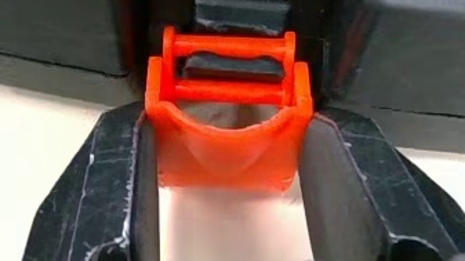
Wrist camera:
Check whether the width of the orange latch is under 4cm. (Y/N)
Y.
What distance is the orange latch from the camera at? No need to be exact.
10cm.
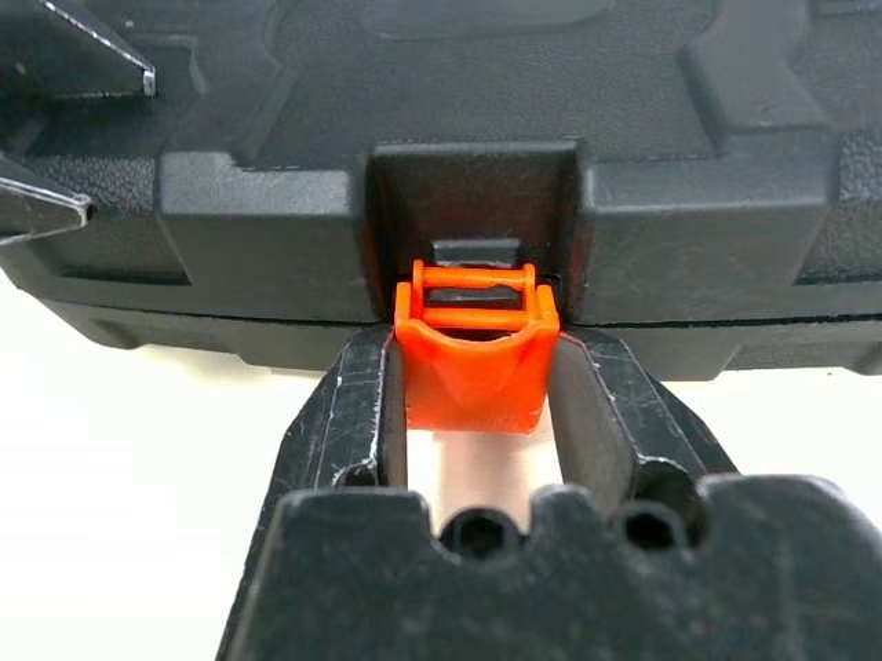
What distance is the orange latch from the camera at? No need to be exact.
10cm.
